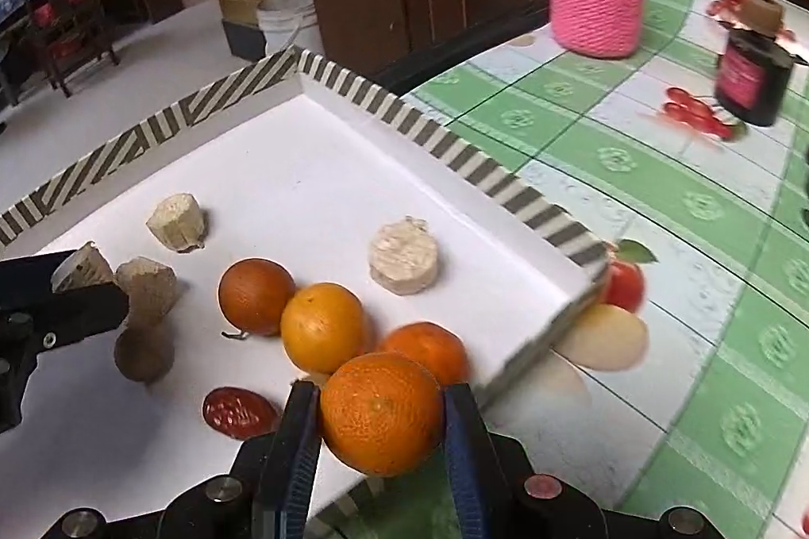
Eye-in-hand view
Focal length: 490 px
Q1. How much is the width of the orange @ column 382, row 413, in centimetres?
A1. 2.7 cm

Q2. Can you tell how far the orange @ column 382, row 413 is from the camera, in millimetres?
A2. 104 mm

